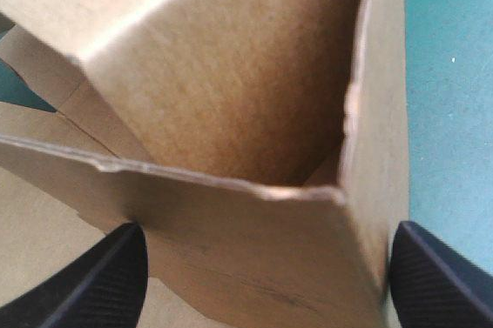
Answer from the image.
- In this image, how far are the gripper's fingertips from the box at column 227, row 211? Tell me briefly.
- From the end effector fingertips to the box at column 227, row 211 it is 3.8 cm.
